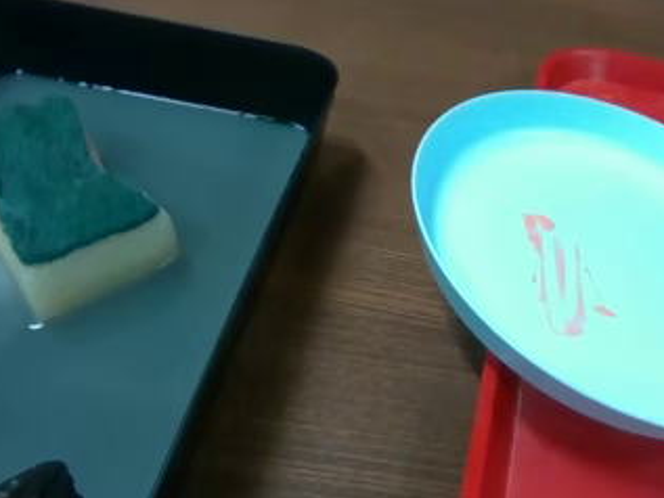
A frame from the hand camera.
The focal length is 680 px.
Please determine how far apart pixel [233, 151] and the sponge near [55, 206] are. In inches, please.
=> Somewhere around 3.7 in.
Looking at this photo, is pixel [65, 352] farther from the camera than pixel [388, 187]? Answer yes or no.
=> No.
Give me the depth of the sponge near [55, 206]. In inches, please.
=> Close to 10.0 in.
Pixel [474, 227] is how far from the camera in inches?
=> About 10.6 in.
Please estimate how far pixel [388, 187] lies from pixel [564, 149]. In inches, please.
=> Just about 3.4 in.
Pixel [554, 337] and pixel [564, 149]: which one is nearer to the camera?
=> Pixel [554, 337] sits closer.
Which is farther from the spot the photo was taken from, pixel [233, 151] or pixel [294, 281]?
=> The more distant is pixel [233, 151].
Judging from the image, how far is pixel [474, 227] from pixel [65, 352] in inches?
=> Looks like 6.1 in.
